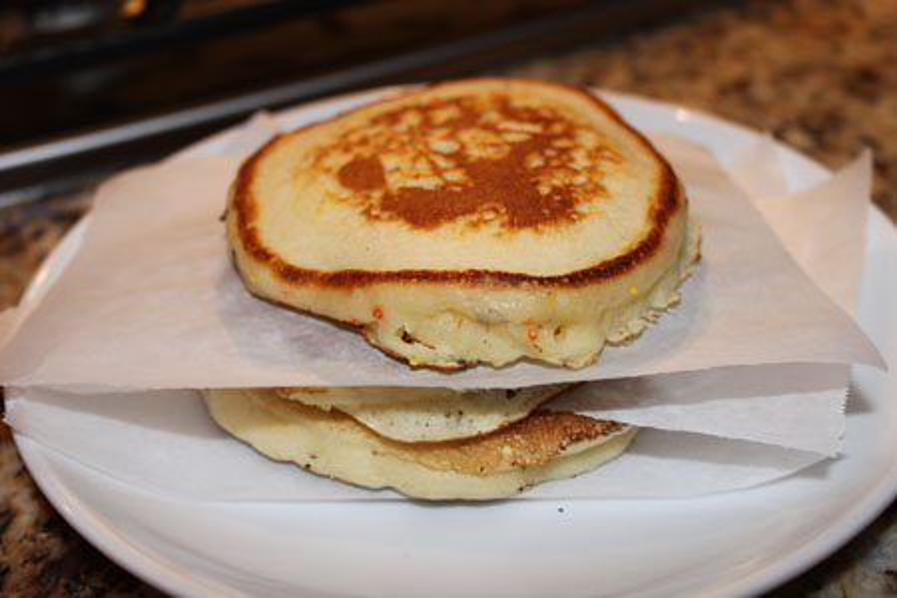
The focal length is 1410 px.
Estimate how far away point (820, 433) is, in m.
0.35
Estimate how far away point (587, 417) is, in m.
0.36
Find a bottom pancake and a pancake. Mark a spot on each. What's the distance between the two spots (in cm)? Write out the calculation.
Bottom pancake: pixel (419, 461), depth ≈ 35.6 cm
Pancake: pixel (467, 226), depth ≈ 35.3 cm
Offset in the image plane ≈ 6.0 cm
Depth offset = 35.6 - 35.3 = 0.3 cm
Straight-line distance = √(offset in the image plane² + depth offset²) = √(6.0² + 0.3²) = 6.0 cm
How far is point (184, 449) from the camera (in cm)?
37.5
